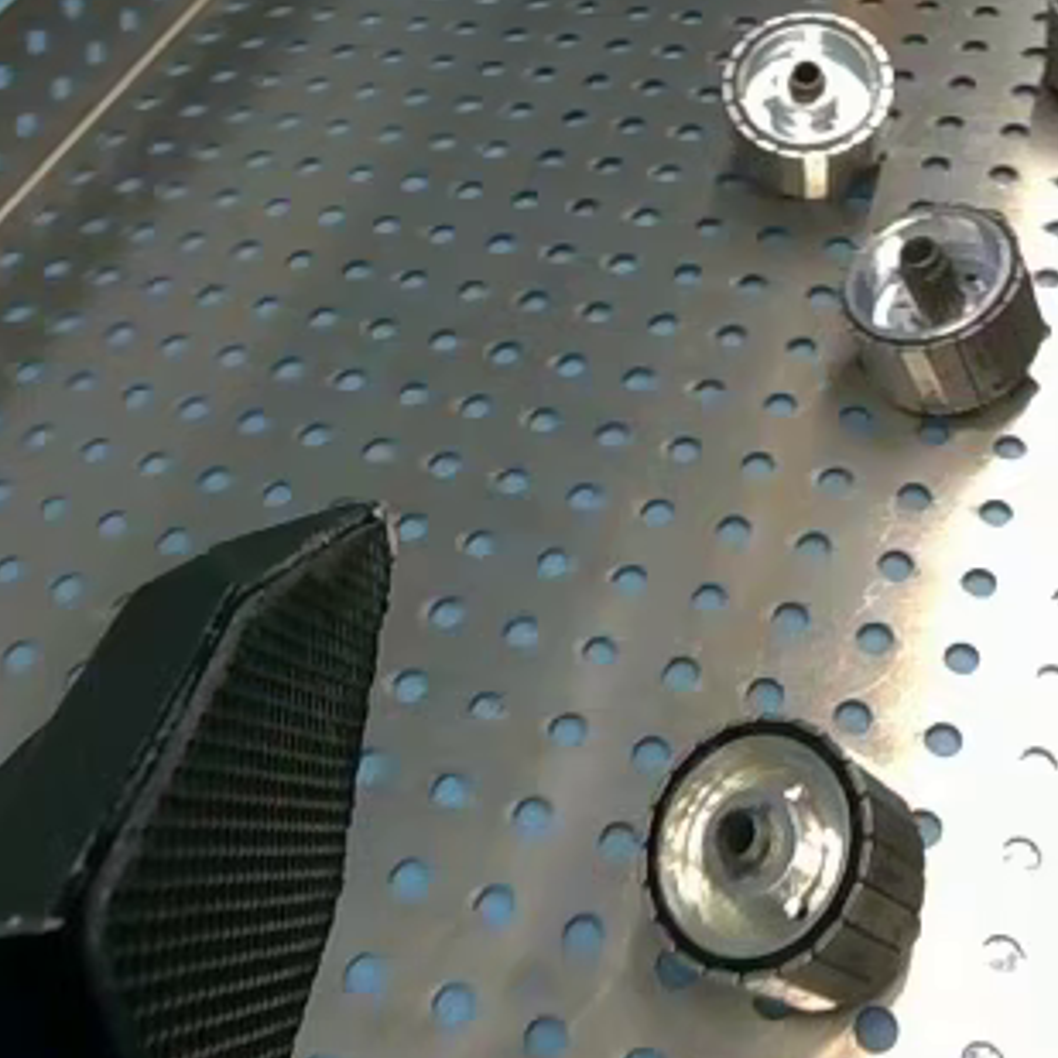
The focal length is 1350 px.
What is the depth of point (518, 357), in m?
0.28
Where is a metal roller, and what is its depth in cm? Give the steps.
Position in the image: (782, 847)
Opposite edges: (655, 806), (920, 917)
Apparent span = √((920 − 655)² + (917 − 806)²) = 287 px
Real span ≈ 4.1 cm
Depth = focal length × real span ÷ apparent span = 1350 × 4.1 ÷ 287 = 19.3 cm
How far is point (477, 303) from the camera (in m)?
0.29
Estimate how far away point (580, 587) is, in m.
0.25
